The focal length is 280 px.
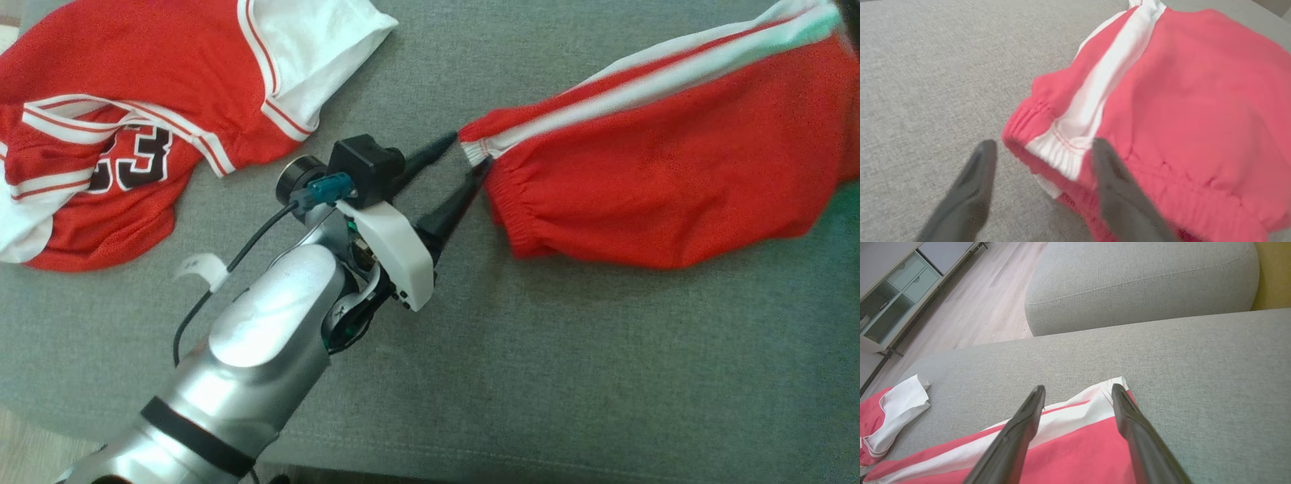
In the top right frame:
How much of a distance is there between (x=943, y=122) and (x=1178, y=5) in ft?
1.170

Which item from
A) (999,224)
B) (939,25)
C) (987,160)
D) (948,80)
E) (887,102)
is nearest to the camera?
(987,160)

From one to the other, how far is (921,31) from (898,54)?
0.037 metres

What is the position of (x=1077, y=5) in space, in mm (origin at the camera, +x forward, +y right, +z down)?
(314, 2, -128)

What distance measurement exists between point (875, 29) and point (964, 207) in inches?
7.92

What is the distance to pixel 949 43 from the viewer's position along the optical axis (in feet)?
0.684

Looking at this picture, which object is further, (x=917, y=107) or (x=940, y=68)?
(x=940, y=68)

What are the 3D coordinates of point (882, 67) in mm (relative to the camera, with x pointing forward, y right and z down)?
(173, -128, -36)

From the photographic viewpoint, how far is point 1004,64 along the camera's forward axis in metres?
0.208

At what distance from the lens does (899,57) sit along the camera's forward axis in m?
0.183

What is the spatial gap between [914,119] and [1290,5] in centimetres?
115.3

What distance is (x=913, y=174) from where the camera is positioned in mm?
133

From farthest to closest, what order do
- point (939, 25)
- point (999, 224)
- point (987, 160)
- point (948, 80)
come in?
point (939, 25) > point (948, 80) > point (999, 224) > point (987, 160)

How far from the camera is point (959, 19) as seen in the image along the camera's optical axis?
0.237 meters

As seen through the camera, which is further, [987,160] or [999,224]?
[999,224]

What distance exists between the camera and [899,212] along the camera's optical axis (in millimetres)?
120

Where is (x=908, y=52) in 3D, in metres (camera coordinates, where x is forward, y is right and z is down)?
(0.189, -0.120, -0.050)

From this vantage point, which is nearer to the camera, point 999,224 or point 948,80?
point 999,224

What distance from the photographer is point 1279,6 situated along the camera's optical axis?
0.902 m

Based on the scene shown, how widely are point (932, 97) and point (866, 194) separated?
0.069 meters

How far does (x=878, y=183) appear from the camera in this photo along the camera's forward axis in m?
0.125

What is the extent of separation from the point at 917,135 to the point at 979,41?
104mm

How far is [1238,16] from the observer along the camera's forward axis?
0.441 metres
